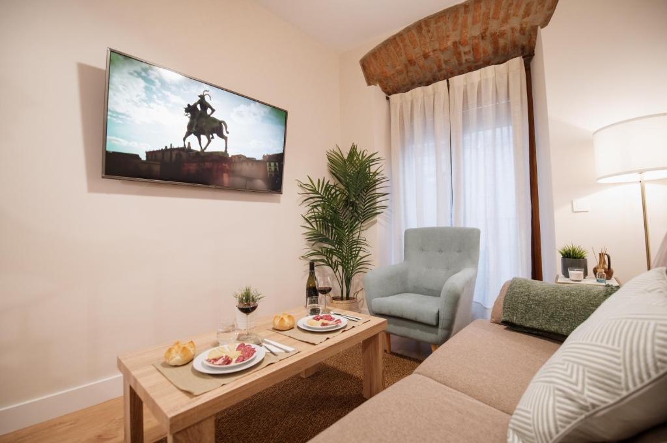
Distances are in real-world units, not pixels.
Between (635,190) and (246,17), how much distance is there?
3.40m

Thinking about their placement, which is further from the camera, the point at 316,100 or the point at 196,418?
the point at 316,100

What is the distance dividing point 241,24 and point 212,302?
2.46 meters

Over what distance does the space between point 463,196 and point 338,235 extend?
1322 millimetres

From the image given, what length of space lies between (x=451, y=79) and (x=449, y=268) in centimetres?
195

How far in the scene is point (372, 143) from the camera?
11.0 feet

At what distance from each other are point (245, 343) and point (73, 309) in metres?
1.28

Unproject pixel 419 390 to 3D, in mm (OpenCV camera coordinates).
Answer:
(288, 570, 1003)

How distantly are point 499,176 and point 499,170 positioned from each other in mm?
57

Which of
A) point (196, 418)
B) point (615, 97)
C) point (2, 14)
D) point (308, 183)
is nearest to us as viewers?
point (196, 418)

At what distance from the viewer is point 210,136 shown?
2.33m

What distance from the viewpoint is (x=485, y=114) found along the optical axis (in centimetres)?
290

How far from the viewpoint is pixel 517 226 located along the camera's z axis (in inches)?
107

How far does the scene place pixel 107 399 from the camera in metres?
1.85

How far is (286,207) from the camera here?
9.85 ft

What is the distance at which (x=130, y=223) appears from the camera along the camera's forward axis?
6.52ft

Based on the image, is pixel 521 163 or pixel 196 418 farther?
pixel 521 163

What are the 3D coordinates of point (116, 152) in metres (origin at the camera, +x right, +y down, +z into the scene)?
(-1.37, -0.43, 1.88)

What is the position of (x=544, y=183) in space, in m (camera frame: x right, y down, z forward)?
(1.87, -0.34, 2.65)

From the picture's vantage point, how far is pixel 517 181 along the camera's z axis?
268 cm

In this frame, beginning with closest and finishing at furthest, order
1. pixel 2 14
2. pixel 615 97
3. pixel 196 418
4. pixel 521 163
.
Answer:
pixel 196 418
pixel 2 14
pixel 615 97
pixel 521 163

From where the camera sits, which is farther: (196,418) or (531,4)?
(531,4)

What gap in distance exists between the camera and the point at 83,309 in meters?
1.78
